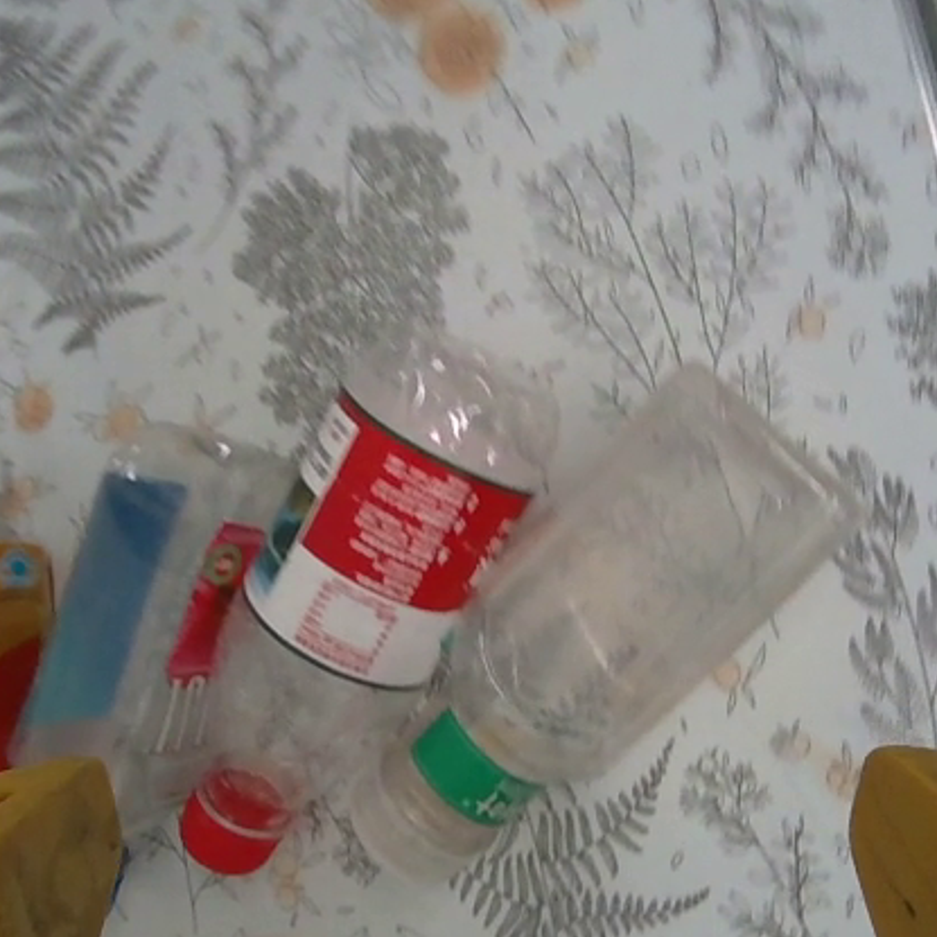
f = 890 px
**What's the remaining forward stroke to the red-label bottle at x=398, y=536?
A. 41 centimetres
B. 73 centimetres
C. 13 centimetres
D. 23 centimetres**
C

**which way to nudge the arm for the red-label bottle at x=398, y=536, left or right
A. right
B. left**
B

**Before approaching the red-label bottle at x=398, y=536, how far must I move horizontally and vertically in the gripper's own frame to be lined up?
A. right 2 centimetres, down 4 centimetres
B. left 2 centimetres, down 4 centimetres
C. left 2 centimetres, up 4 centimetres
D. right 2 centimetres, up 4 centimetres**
B

